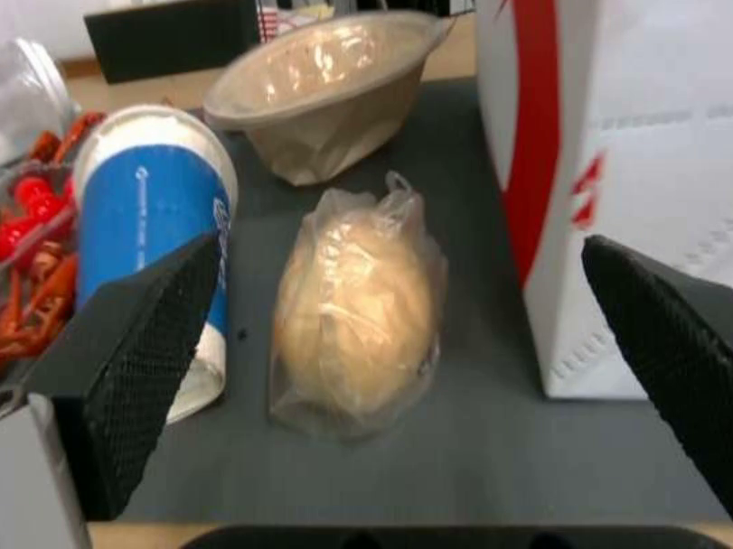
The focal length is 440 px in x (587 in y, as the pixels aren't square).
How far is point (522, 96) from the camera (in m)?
0.206
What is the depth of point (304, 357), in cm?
18.8
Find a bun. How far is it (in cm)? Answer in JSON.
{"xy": [353, 309], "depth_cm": 18.2}
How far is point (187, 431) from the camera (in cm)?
21.3
